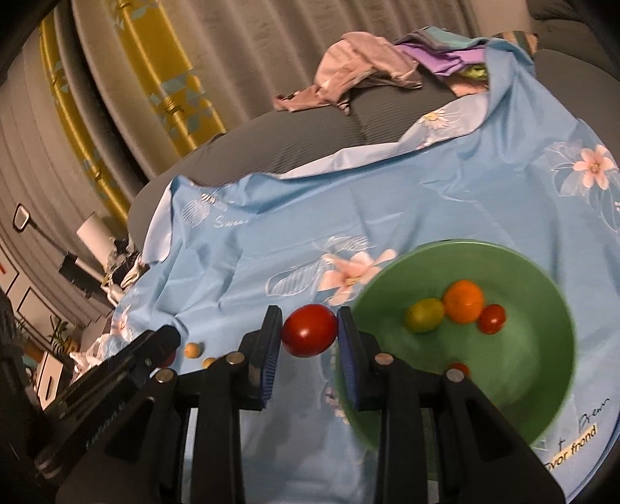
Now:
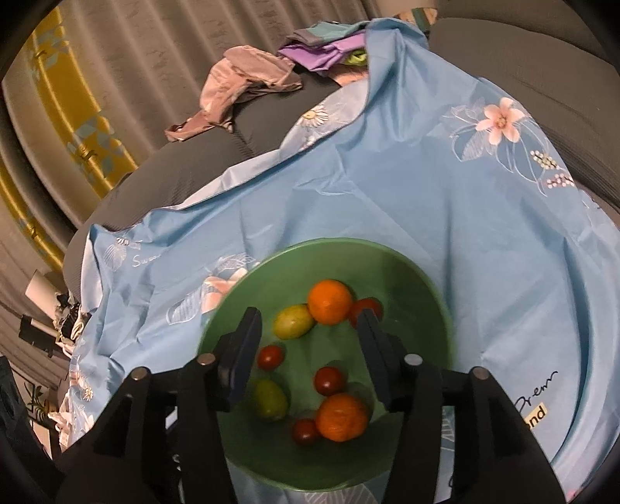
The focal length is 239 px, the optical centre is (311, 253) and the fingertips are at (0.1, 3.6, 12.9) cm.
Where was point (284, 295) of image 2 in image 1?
[420, 287]
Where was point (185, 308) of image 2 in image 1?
[292, 282]
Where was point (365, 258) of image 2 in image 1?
[505, 267]
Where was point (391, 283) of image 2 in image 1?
[521, 295]
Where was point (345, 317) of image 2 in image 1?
[476, 319]
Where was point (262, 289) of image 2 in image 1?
[403, 279]
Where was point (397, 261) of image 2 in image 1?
[539, 276]
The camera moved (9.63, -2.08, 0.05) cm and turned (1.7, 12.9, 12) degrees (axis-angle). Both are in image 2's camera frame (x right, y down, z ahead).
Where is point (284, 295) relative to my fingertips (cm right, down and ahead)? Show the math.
Match in image 1: (420, 287)
Lens distortion: too large to triangulate
Estimated depth ~ 24.4 cm
Right of the camera = (x - centre x) * depth / focal length = (284 - 311) * 24.4 / 239 = -2.8 cm
Down from the camera = (y - centre y) * depth / focal length = (295 - 253) * 24.4 / 239 = 4.3 cm
Offset = (right, down, depth) - fingertips = (-2.8, 4.3, 24.4) - (0.1, 3.6, 12.9) = (-2.9, 0.7, 11.5) cm
Between the fingers? no
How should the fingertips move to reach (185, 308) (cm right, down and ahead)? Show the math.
Match in image 1: (292, 282)
Lens distortion: too large to triangulate
Estimated depth ~ 30.3 cm
Right of the camera ~ -18.1 cm
Down from the camera ~ 7.9 cm
Offset = (right, down, depth) - fingertips = (-18.1, 7.9, 30.3) - (0.1, 3.6, 12.9) = (-18.2, 4.3, 17.4) cm
Between the fingers? no
